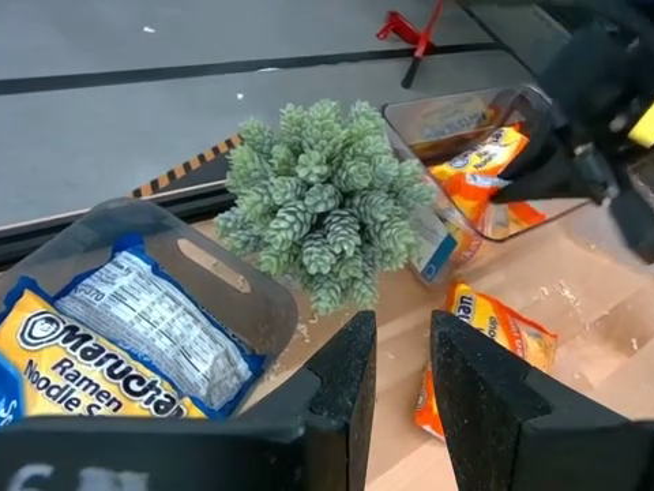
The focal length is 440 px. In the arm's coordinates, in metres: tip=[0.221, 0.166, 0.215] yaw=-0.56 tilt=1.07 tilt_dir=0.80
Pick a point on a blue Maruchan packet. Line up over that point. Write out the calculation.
Blue Maruchan packet: pixel (124, 347)
Spot straight below the gripper: (263, 477)
Gap right in the picture ~ -0.088 m
Gap up in the picture ~ 0.057 m
Picture right, in the arm's axes = (cos(yaw), sin(yaw)) = (cos(-0.56), sin(-0.56)) = (0.847, -0.531)
Picture up, in the arm's axes = (-sin(yaw), cos(yaw)) = (0.531, 0.847)
Move = gap right * picture right + gap up * picture up = -0.088 * (0.847, -0.531) + 0.057 * (0.531, 0.847) = (-0.044, 0.095) m
Goal = tip + move = (0.221, 0.166) + (-0.044, 0.095) = (0.177, 0.261) m
Length of the move = sqrt((-0.044)**2 + 0.095**2) = 0.105 m
Lined up before moving (within 0.02 m)? 0.105 >= 0.02, so no
